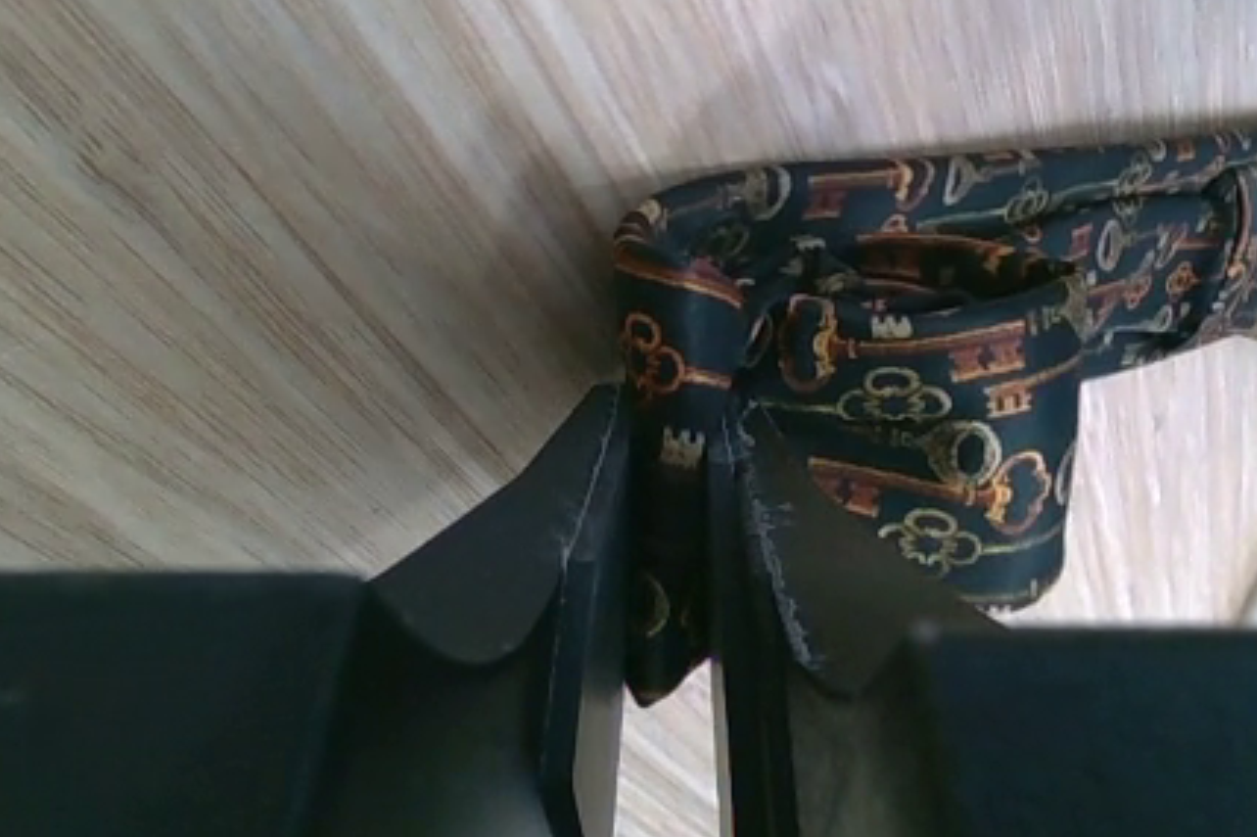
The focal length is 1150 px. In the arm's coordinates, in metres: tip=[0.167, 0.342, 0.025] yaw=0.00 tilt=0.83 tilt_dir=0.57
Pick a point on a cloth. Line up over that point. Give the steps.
Cloth: at (914, 309)
Where the gripper would land: (601, 375)
Offset right in the picture ≈ 0.038 m
Offset up in the picture ≈ 0.006 m
Picture right, in the arm's axes = (cos(yaw), sin(yaw)) = (cos(0.00), sin(0.00)) = (1.000, 0.000)
Picture up, in the arm's axes = (-sin(yaw), cos(yaw)) = (0.000, 1.000)
Move = offset right × picture right + offset up × picture up = 0.038 × (1.000, 0.000) + 0.006 × (0.000, 1.000) = (0.038, 0.006) m
Goal = tip + move = (0.167, 0.342) + (0.038, 0.006) = (0.205, 0.348) m
Distance to move = √(0.038² + 0.006²) = 0.038 m
Lined up already (within 0.02 m)? 0.038 ≥ 0.02, so no
